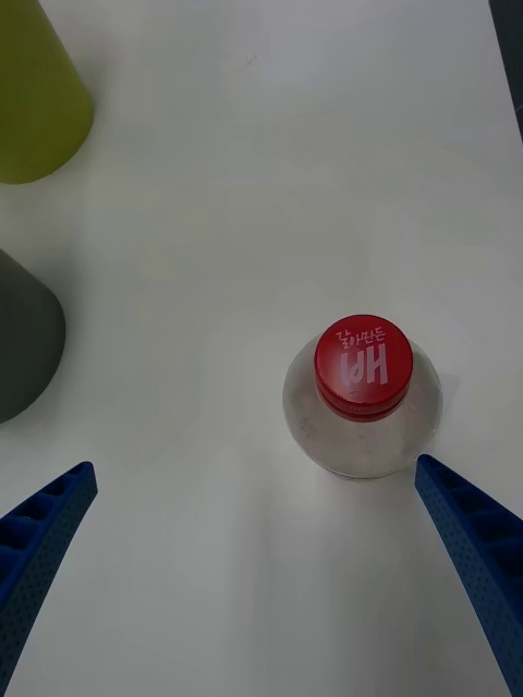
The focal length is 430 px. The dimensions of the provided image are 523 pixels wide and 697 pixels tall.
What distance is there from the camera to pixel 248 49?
18.20 inches

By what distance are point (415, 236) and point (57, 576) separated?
0.40m

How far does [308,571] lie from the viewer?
0.30m

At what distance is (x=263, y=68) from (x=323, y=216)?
0.20m

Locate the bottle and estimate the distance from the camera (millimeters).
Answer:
[364,376], 127 millimeters

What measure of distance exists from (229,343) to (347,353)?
0.794ft

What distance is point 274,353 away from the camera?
355mm

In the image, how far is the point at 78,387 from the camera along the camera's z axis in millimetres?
387

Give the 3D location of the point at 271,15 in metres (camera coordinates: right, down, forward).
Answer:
(0.013, -0.372, 0.470)

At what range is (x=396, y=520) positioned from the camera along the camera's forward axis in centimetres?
30.0

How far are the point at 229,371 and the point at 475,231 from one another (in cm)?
23.3

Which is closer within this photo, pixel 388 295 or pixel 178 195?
pixel 388 295

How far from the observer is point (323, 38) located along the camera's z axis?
0.44 m

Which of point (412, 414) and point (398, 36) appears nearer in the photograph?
point (412, 414)

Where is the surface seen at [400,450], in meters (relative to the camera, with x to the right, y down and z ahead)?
(0.057, 0.040, 0.173)

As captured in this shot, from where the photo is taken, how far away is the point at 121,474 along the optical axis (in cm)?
35.3

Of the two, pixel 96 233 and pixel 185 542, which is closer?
pixel 185 542

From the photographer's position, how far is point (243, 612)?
0.998ft

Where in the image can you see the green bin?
(33, 97)
